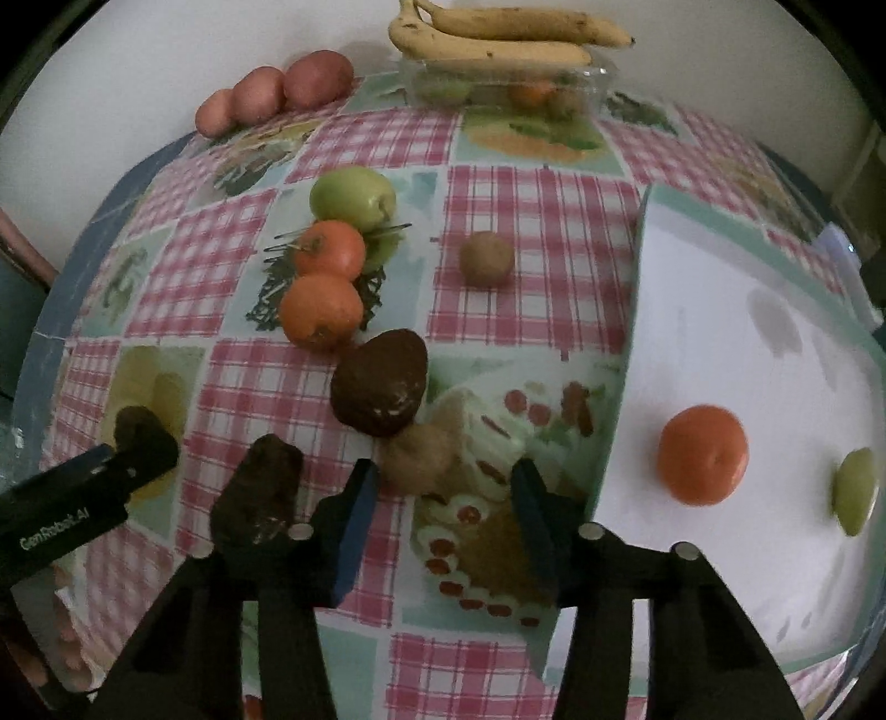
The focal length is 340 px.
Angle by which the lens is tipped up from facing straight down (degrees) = 23
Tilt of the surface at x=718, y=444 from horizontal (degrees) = 16
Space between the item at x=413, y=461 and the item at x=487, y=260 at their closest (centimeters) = 6.9
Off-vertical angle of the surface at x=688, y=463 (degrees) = 41
